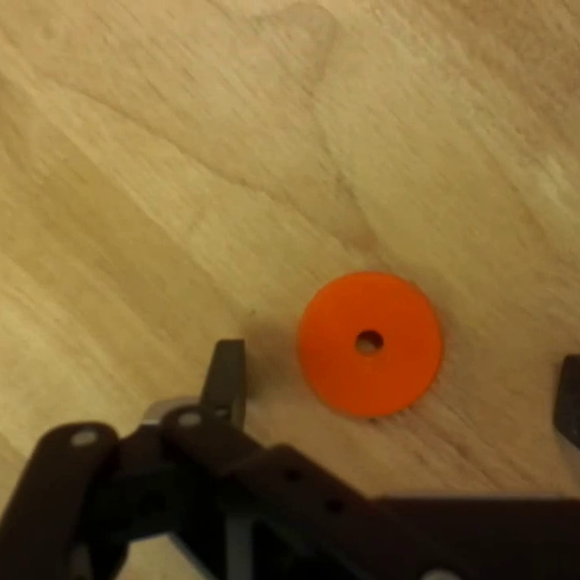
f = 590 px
Prompt: depth of the wooden board
Give it in inches. No need to be exact.
Response: 6 in

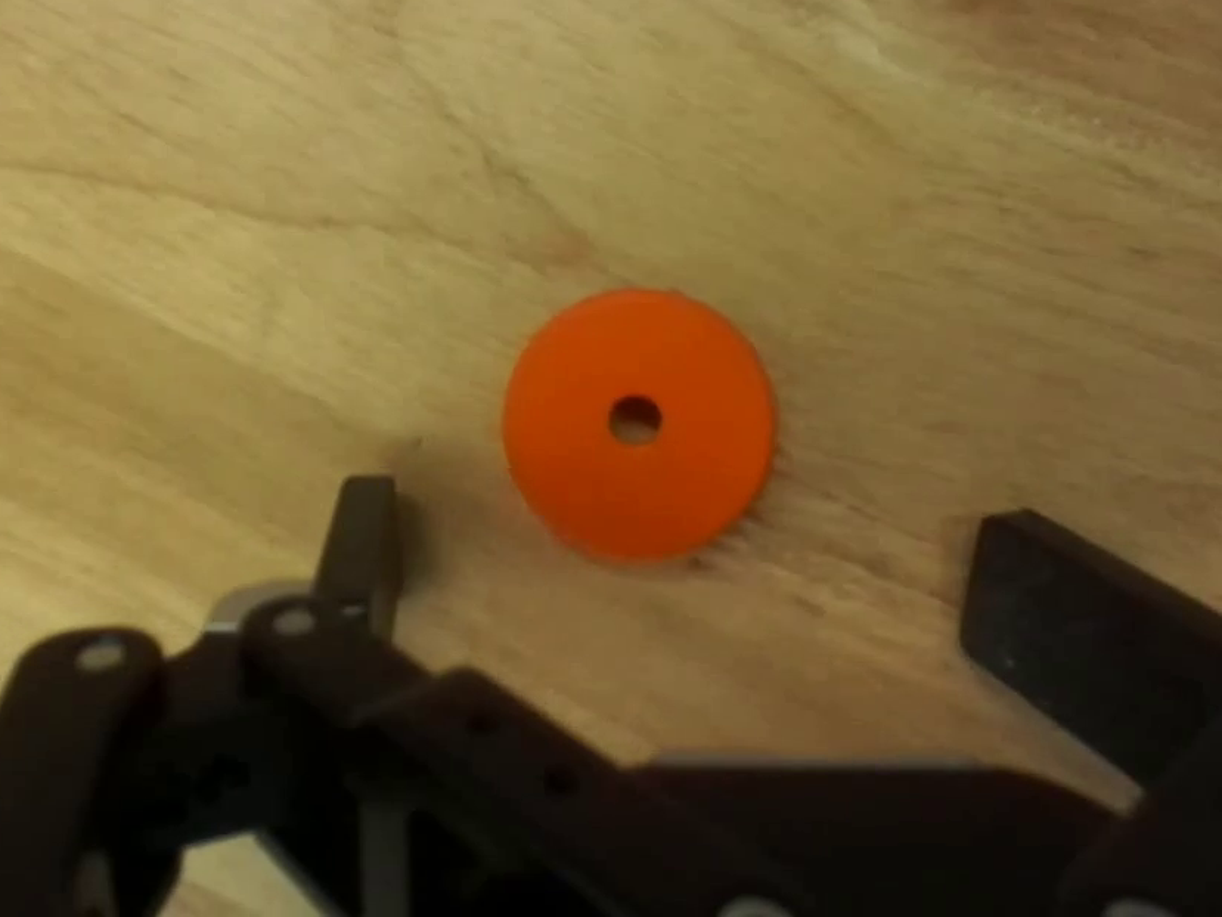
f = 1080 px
Prompt: depth of the wooden board
Give it in inches. No need to be exact.
Response: 6 in

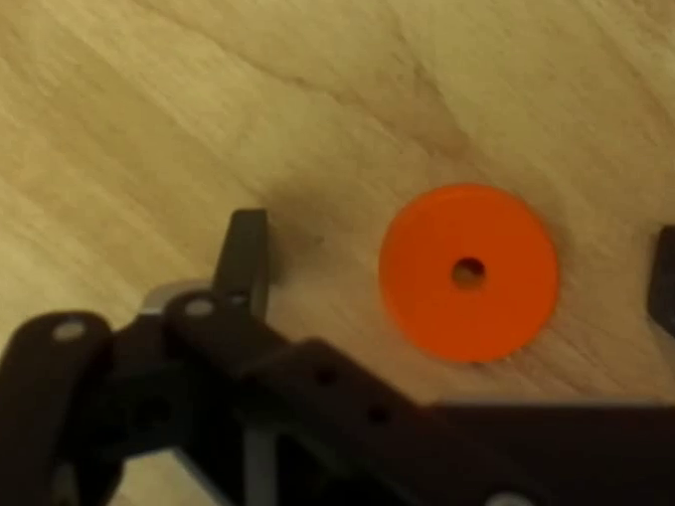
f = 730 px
Prompt: depth of the orange disc
Give it in inches. No need to be exact.
Response: 6 in

